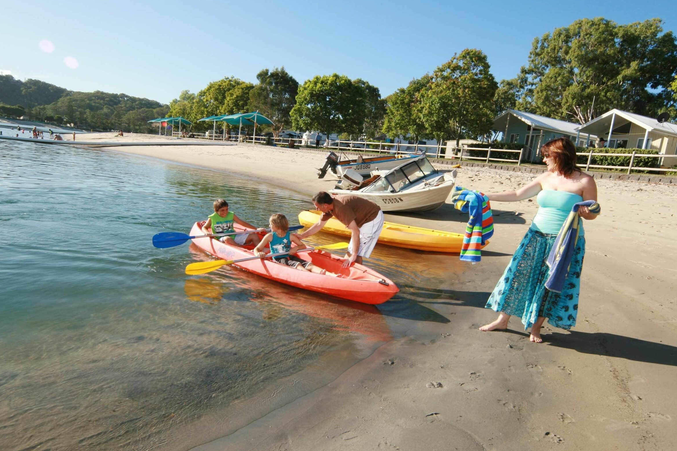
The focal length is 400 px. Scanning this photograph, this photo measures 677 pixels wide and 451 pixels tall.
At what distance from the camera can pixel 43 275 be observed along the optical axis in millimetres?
6147

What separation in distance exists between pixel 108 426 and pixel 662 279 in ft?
26.6

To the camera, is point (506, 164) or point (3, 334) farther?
point (506, 164)

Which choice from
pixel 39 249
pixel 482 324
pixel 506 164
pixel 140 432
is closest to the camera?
pixel 140 432

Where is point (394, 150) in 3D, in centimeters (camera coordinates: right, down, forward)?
(465, -628, 3409)

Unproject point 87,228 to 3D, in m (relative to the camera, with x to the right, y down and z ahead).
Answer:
(-5.62, 0.08, 8.95)

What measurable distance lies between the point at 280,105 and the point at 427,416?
55.1 meters

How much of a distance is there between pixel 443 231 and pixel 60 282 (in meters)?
8.23

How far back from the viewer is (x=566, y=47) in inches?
1658

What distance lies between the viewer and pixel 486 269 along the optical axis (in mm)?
8085

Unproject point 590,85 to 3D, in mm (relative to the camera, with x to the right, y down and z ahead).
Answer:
(24515, -13637, 40187)

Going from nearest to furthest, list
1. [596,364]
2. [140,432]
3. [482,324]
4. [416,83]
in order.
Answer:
[140,432] → [596,364] → [482,324] → [416,83]

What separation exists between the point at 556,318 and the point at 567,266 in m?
0.65

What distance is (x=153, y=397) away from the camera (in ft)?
11.4

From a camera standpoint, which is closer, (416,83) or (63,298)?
(63,298)

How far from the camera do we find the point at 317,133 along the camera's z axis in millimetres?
56724

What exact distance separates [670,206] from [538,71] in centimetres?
4254

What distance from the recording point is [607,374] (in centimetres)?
396

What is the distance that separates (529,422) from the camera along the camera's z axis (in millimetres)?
3242

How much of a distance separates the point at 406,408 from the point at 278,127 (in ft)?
181

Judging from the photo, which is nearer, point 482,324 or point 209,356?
point 209,356

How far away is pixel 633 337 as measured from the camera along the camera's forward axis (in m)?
4.75

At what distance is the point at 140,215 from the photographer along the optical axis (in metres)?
10.8
